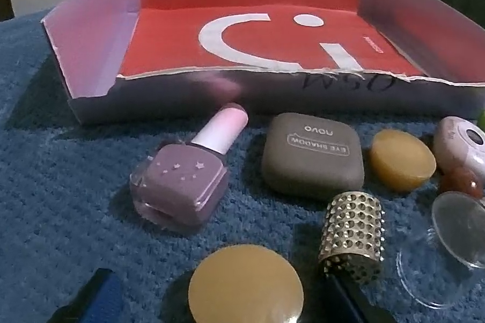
measured depth of the grey eye-shadow case - 15 cm.
shallower of the studded metal cylinder and the red-floored cardboard tray - The studded metal cylinder.
the red-floored cardboard tray at [85, 60] / the purple nail-polish bottle at [182, 181] distance - 12 cm.
